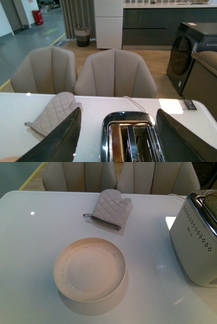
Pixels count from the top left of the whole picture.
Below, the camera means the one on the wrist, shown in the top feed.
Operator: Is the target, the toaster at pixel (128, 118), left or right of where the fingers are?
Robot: right
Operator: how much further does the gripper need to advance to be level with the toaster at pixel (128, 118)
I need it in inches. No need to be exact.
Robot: 8
